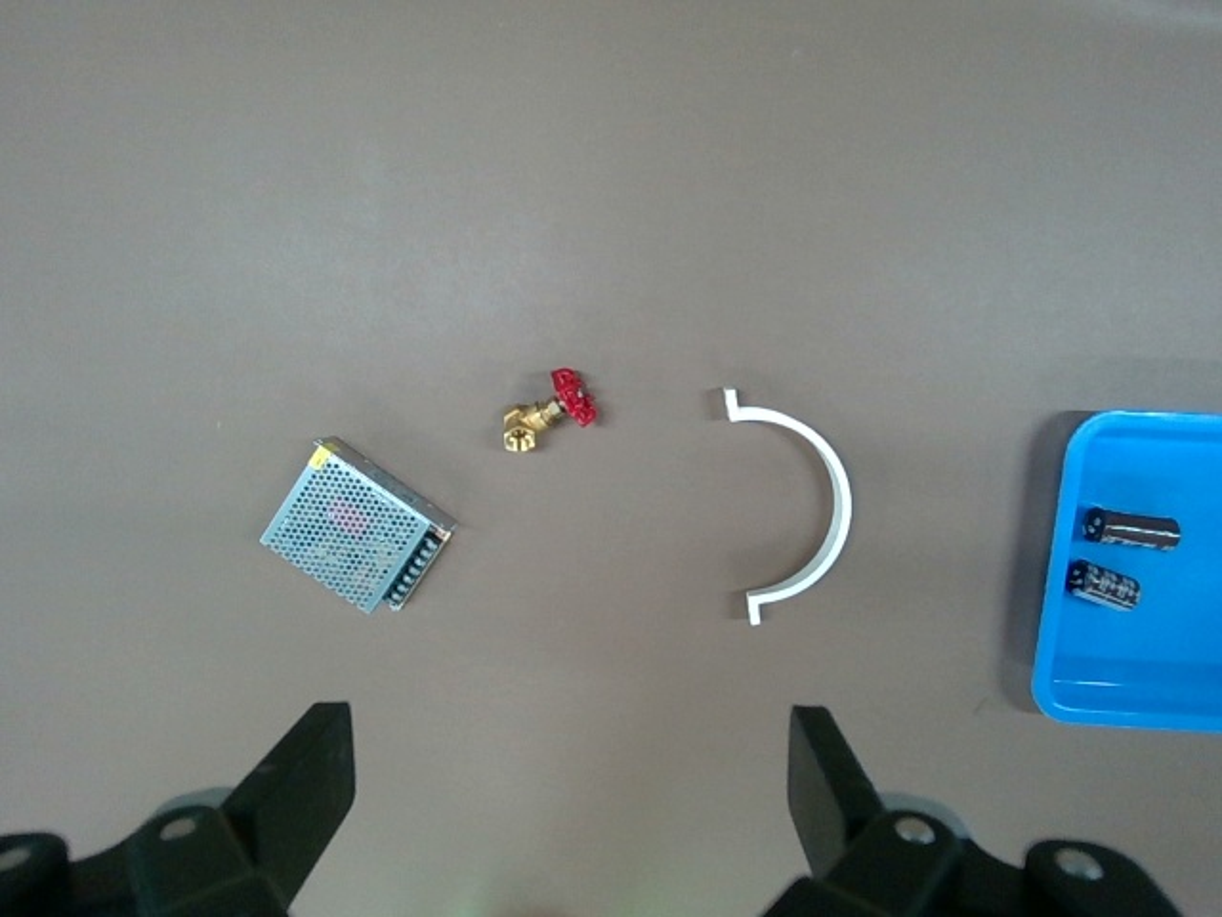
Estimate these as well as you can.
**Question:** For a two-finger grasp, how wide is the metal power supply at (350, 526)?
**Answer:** It's about 125mm across.

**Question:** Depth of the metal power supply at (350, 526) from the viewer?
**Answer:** I'd say 609mm.

